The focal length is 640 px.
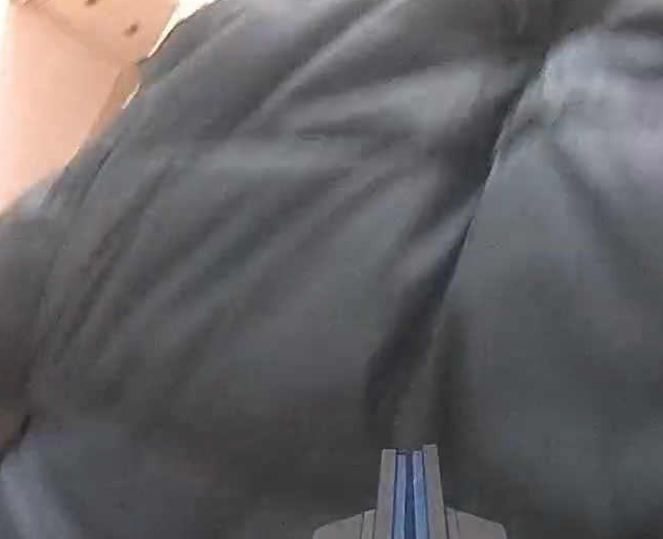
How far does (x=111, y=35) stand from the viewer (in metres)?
1.619

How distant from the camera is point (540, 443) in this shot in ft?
0.499

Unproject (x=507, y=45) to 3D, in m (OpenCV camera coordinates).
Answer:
(0.066, -0.089, 0.232)

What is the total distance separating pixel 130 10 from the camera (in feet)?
4.885

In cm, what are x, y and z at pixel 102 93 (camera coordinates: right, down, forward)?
(-67.5, -51.8, 174.2)

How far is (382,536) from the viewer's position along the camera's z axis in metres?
0.088

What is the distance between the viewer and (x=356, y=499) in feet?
0.576

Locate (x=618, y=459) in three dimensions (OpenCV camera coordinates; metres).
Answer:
(0.069, 0.046, 0.138)

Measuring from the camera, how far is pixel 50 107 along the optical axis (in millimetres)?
1625

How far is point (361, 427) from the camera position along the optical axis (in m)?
0.179

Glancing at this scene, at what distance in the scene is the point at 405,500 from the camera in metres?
0.098

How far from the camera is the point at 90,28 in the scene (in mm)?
1595
